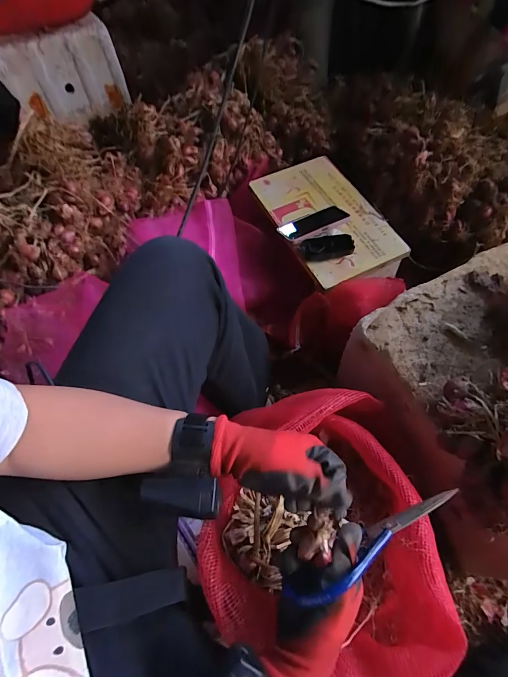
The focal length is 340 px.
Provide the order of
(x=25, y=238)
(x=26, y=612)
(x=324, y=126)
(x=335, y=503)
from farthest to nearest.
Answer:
1. (x=324, y=126)
2. (x=25, y=238)
3. (x=335, y=503)
4. (x=26, y=612)

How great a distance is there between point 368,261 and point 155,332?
1.922 feet

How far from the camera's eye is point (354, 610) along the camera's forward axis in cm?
27.8

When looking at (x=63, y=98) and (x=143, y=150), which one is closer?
(x=143, y=150)

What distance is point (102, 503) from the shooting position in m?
0.332

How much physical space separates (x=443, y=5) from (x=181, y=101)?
92.8 centimetres

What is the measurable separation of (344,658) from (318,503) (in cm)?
17.6

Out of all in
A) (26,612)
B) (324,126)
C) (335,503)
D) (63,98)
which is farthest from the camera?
(63,98)

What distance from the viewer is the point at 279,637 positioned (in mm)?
279

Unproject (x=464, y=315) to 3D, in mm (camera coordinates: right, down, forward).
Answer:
(353, -33, 551)

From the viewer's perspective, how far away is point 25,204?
93.5cm

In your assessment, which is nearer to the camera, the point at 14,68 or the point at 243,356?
the point at 243,356

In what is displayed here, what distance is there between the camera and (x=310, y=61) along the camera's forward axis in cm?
133.6

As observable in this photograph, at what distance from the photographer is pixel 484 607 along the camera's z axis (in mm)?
549

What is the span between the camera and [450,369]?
0.504 m

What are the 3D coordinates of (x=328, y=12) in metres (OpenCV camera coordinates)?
(0.240, -0.981, 1.177)

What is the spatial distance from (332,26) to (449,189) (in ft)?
2.498

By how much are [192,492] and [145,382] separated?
13.9 cm

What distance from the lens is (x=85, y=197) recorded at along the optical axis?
92.4 centimetres

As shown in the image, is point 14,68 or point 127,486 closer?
point 127,486

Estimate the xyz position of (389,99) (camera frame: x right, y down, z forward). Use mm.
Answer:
(445, -754, 1179)

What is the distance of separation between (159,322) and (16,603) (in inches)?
10.55

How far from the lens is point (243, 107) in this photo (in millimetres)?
1047
